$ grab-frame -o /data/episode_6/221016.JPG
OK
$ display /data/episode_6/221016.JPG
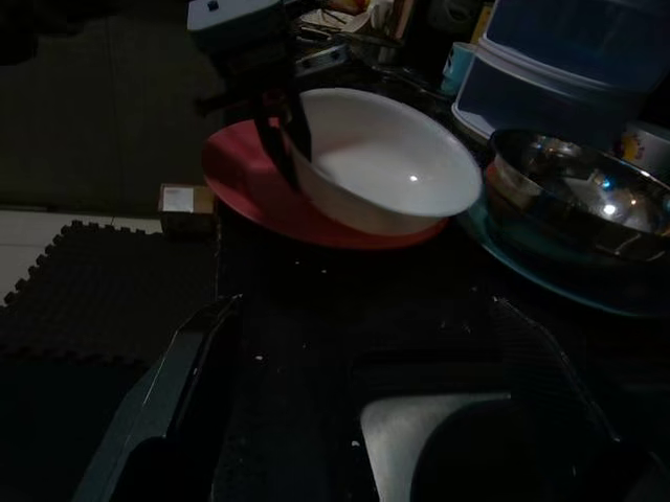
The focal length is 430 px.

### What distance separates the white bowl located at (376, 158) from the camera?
The depth is 393 millimeters.

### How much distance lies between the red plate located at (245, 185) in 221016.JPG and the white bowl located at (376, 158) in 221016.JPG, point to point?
Approximately 129 millimeters.

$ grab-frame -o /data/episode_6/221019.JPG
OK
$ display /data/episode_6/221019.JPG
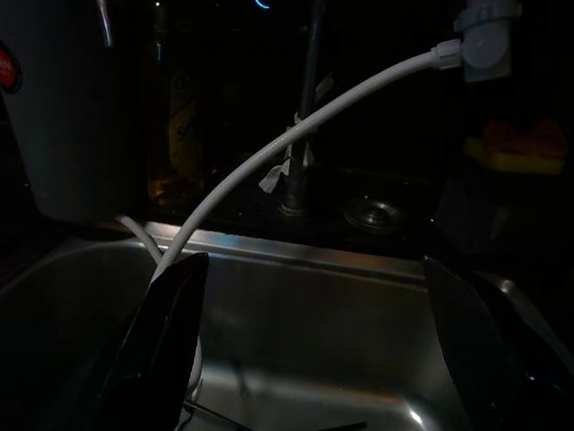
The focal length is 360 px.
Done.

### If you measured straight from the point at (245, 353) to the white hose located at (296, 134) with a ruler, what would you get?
It's about 298 millimeters.

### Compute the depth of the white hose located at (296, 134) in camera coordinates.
That's 305 millimeters.

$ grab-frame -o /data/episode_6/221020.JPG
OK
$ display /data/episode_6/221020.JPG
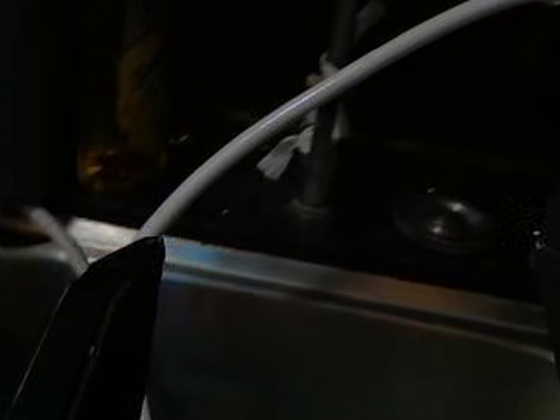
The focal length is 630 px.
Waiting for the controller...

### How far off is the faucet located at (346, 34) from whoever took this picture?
Roughly 421 millimeters.

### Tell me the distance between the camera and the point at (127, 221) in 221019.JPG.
The camera is 409 millimeters from the point at (127, 221) in 221019.JPG.

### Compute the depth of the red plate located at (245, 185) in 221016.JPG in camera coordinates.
Roughly 330 millimeters.

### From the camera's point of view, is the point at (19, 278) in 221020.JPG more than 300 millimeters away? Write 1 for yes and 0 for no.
1

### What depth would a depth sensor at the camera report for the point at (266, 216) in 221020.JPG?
The point at (266, 216) in 221020.JPG sits about 467 millimeters away.

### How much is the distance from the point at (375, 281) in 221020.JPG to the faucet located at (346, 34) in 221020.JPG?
Around 173 millimeters, point to point.

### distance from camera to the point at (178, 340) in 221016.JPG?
82 millimeters.

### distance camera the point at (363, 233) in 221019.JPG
I'd estimate 429 millimeters.

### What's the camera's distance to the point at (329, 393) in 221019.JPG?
Looks like 459 millimeters.

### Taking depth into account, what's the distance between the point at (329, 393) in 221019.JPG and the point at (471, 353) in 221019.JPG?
Estimated: 430 millimeters.

